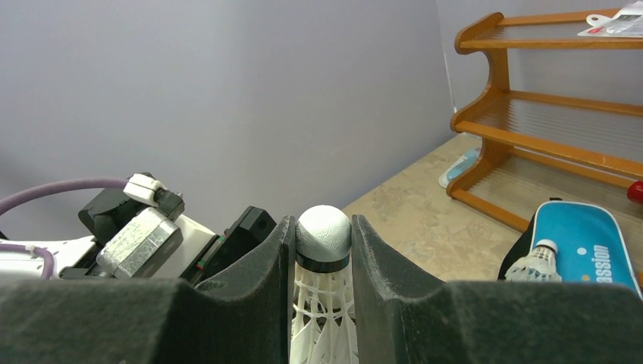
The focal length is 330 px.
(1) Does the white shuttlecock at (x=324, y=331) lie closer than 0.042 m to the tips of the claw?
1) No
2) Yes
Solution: 1) No
